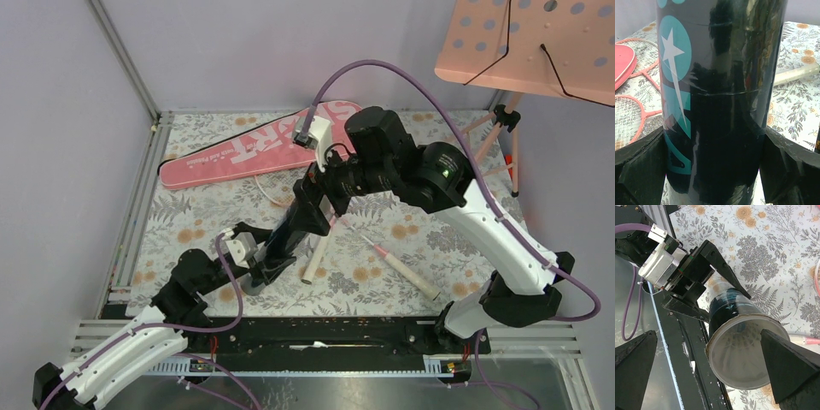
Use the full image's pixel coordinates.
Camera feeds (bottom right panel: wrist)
Operator: Looking at the gripper, is the cloudy cap at (744, 352) off to its left or its right? Tell me briefly.
Robot: right
